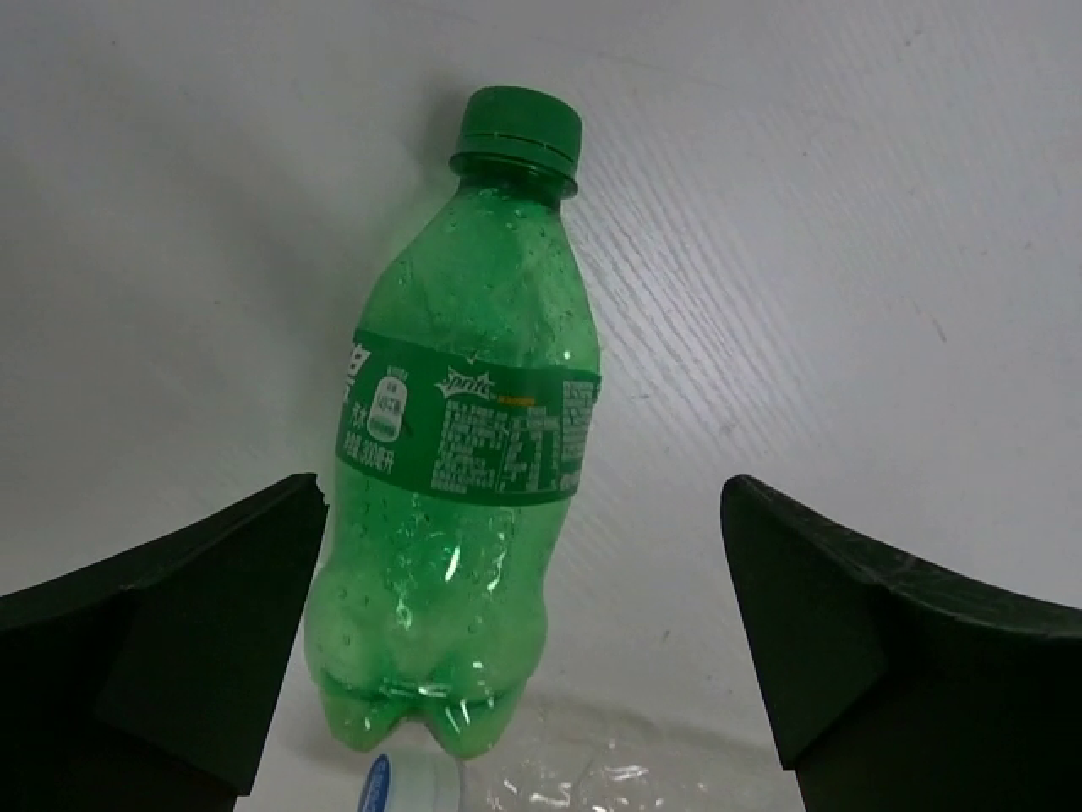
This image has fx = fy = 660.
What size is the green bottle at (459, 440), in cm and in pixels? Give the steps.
Physical size ≈ 15.2 cm
Edge pixels: (400, 719), (534, 92)
Size in the image = √((534 − 400)² + (719 − 92)²) = 641 px
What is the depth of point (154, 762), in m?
0.09
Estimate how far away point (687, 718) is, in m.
0.26
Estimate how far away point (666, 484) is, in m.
0.22
